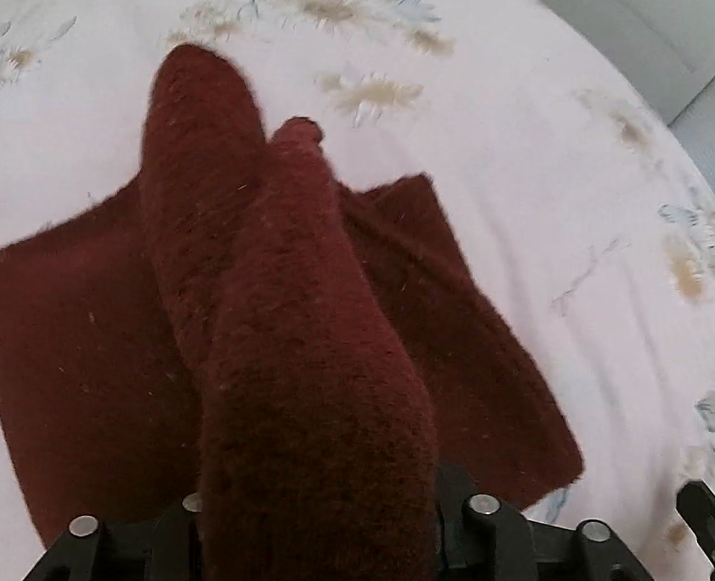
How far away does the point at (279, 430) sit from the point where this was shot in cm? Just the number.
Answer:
7.0
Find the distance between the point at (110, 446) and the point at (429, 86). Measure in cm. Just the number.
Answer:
28.5
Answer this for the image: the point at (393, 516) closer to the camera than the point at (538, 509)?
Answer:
yes
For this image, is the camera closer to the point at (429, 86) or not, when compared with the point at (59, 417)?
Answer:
no
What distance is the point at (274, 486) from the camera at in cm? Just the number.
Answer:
6.4
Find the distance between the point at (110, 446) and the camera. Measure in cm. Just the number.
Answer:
11.6
